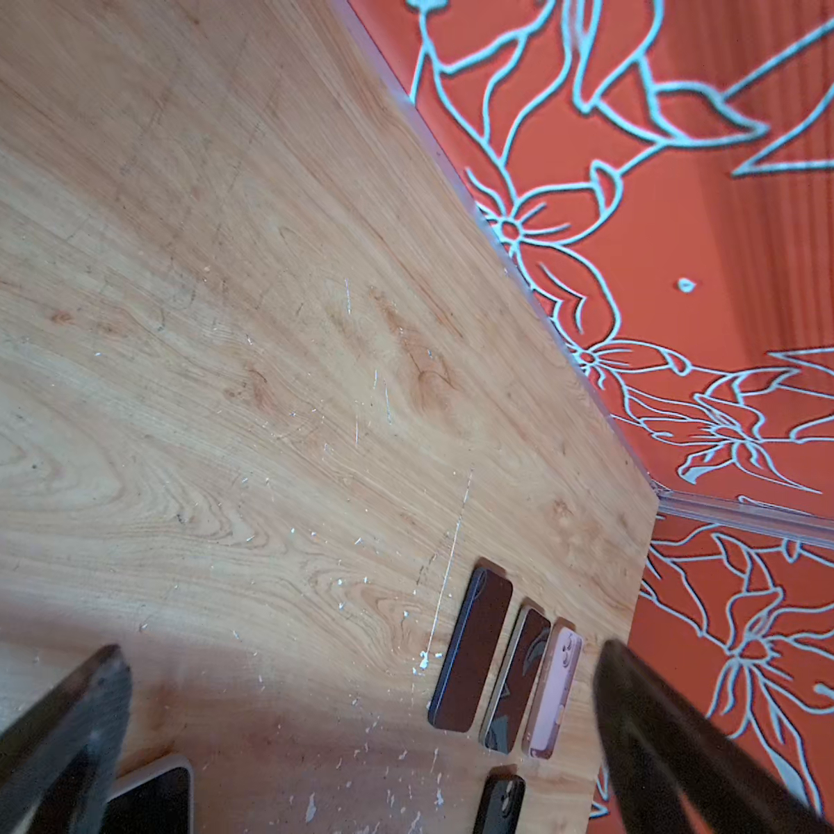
### What is the projected distance from the fingertips to the dark phone @ 471,650 along the approach direction?
a. 25.3 centimetres
b. 17.5 centimetres
a. 25.3 centimetres

### The dark phone @ 471,650 sideways from the fingers: how far?
a. left 12.1 centimetres
b. right 12.1 centimetres
b. right 12.1 centimetres

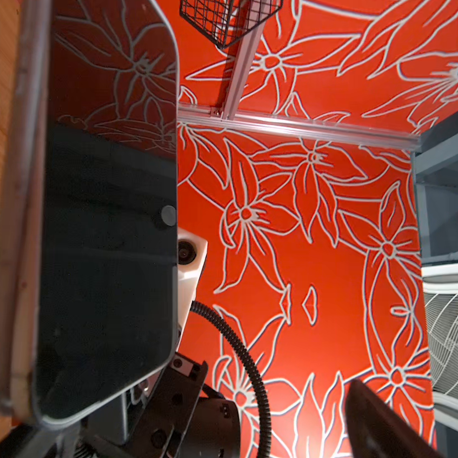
### The phone @ 80,319 sideways from the fingers: how far?
a. right 3.5 centimetres
b. left 3.5 centimetres
b. left 3.5 centimetres

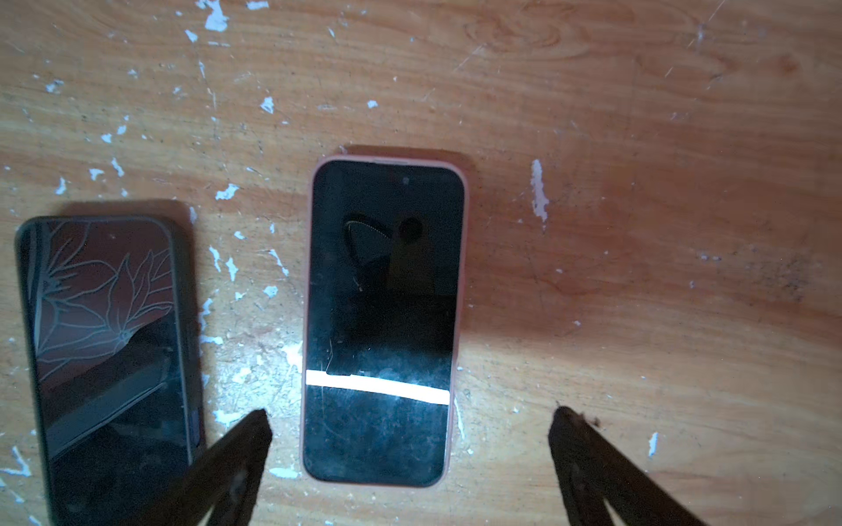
### The phone @ 387,207 sideways from the fingers: how far? Use centimetres.
Left 1.0 centimetres

